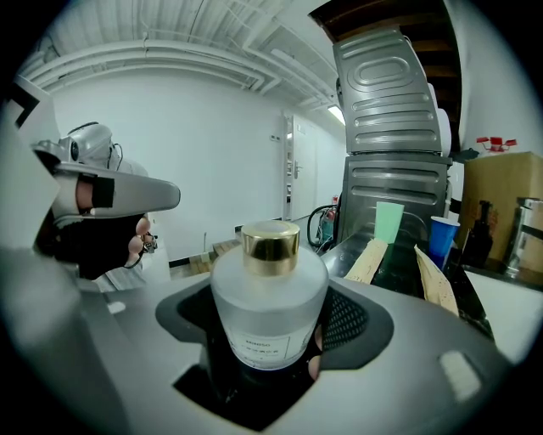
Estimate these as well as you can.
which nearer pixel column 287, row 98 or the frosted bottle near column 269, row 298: frosted bottle near column 269, row 298
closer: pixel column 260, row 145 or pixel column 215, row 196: pixel column 215, row 196
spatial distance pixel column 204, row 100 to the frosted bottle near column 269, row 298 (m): 2.08
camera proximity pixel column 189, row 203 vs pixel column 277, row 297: pixel column 277, row 297
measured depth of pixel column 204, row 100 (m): 1.22
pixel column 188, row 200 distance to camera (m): 1.38
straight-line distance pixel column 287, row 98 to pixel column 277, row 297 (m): 2.91
